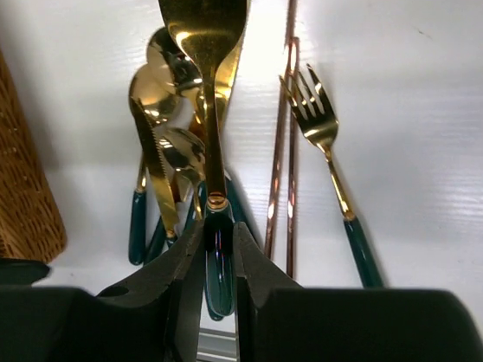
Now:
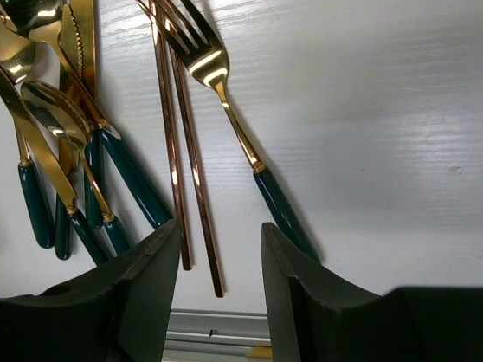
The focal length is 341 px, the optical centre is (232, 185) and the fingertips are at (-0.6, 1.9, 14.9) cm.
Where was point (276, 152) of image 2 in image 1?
[366, 205]
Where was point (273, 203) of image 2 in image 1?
[358, 248]
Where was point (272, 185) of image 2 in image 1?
[358, 233]
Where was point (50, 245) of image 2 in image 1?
[140, 262]
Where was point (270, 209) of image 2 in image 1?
[353, 252]
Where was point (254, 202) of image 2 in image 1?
[337, 244]
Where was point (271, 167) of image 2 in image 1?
[360, 218]
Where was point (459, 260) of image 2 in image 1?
out of view
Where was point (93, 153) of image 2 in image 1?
[204, 188]
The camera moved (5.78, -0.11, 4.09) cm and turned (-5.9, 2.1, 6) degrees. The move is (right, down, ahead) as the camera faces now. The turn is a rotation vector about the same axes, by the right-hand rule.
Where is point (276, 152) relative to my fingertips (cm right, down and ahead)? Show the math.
Same point in image 1: (366, 205)
Lens distortion: small
Corrected for the turn = (366, 205) rotated by (5.9, -2.1, -6) degrees = (351, 157)
Shift in x = 351 - 276 = 75 px
Pixels from centre = 351 - 232 = 119 px
Depth = (focal length · move right - pixels from centre · move ahead) / shift = (341 · 5.78 - 119 · 4.09) / 75 = (1970.98 - 486.71) / 75 = 1484.27 / 75 = 19.8 cm
Right of the camera = (x - centre x) · depth / focal length = (276 - 232) · 19.8 / 341 = 2.6 cm
Down from the camera = (y - centre y) · depth / focal length = (152 - 185) · 19.8 / 341 = -1.9 cm
Offset = (right, down, depth) - fingertips = (2.6, -1.9, 19.8) - (-0.6, 1.9, 14.9) = (3.2, -3.8, 4.9) cm
Between the fingers? no
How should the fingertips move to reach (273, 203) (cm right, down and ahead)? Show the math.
Same point in image 1: (358, 248)
Lens distortion: small
Corrected for the turn = (358, 248) rotated by (5.9, -2.1, -6) degrees = (347, 199)
Shift in x = 347 - 273 = 74 px
Pixels from centre = 347 - 232 = 115 px
Depth = (focal length · move right - pixels from centre · move ahead) / shift = (341 · 5.78 - 115 · 4.09) / 74 = (1970.98 - 470.35) / 74 = 1500.63 / 74 = 20.3 cm
Right of the camera = (x - centre x) · depth / focal length = (273 - 232) · 20.3 / 341 = 2.4 cm
Down from the camera = (y - centre y) · depth / focal length = (203 - 185) · 20.3 / 341 = 1.1 cm
Offset = (right, down, depth) - fingertips = (2.4, 1.1, 20.3) - (-0.6, 1.9, 14.9) = (3.0, -0.8, 5.4) cm
Between the fingers? no
